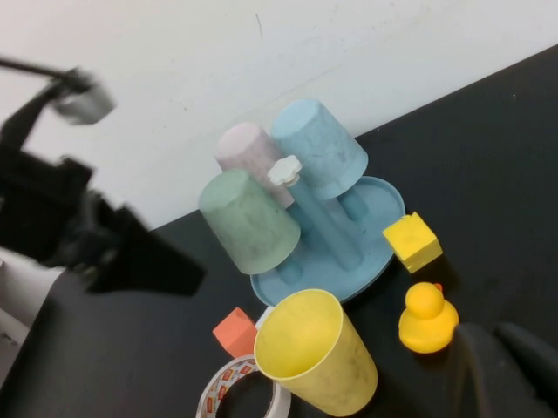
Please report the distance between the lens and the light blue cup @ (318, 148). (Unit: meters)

I'd estimate 0.425 m.

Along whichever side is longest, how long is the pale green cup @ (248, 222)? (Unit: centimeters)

I'd say 8.6 cm.

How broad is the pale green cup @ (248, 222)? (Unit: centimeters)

That'd be about 5.4 cm.

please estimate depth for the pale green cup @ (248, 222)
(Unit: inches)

15.7 in, roughly.

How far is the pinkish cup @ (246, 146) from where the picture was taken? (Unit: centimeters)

The depth is 43.2 cm.

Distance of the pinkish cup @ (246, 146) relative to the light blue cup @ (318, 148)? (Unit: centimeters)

Roughly 5.9 cm.

